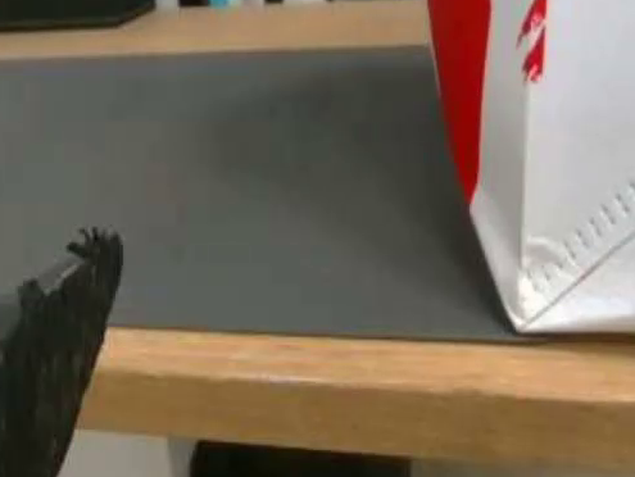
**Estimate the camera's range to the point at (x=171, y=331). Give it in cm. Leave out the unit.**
27.2

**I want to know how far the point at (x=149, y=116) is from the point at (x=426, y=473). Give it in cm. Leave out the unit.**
96.6

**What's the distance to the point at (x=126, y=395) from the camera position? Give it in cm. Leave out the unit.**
26.4

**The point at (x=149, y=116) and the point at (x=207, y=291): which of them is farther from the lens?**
point at (x=149, y=116)

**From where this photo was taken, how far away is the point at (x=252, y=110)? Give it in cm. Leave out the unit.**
48.0

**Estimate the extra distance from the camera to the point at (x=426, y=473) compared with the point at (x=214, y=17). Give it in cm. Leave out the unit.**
46.8

